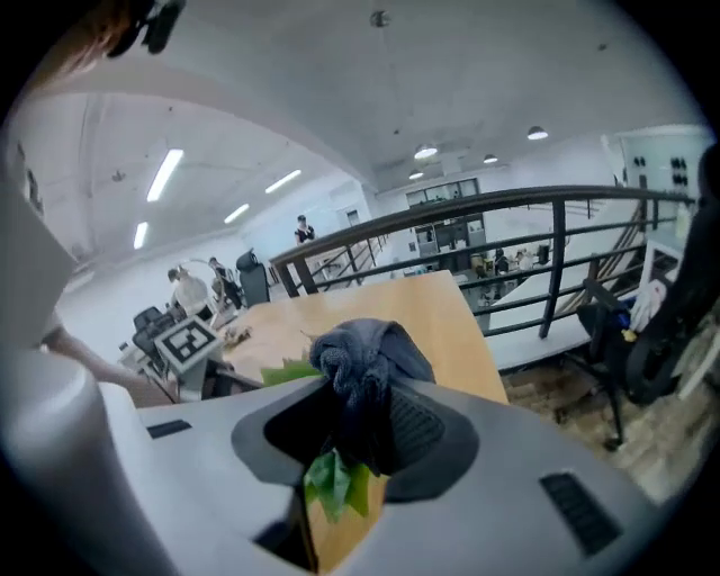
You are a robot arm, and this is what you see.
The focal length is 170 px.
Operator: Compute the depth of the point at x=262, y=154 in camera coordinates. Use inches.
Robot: Roughly 122.7 inches from the viewpoint.
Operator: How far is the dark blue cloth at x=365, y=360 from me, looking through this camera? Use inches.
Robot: That's 3.7 inches.
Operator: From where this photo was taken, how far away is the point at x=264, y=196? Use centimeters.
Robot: The depth is 483.9 centimeters.
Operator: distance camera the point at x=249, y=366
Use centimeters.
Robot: It's 44.9 centimeters away.
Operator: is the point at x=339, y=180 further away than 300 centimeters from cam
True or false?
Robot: True
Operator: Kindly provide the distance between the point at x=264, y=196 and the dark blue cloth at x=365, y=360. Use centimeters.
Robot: ~659.4 centimeters
